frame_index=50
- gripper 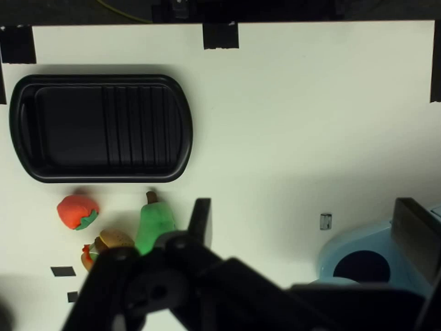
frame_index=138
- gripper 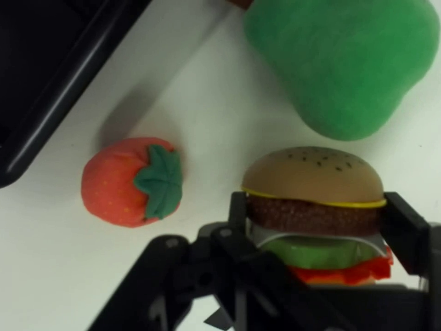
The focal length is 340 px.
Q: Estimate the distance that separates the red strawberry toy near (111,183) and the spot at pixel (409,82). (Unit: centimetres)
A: Approx. 13.5 cm.
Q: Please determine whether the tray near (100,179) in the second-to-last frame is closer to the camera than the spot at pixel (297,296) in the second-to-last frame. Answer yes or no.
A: No.
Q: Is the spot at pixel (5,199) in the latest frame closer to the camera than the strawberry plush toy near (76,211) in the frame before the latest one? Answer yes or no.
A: Yes.
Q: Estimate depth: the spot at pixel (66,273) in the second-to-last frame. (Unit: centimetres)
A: Approx. 57.3 cm.
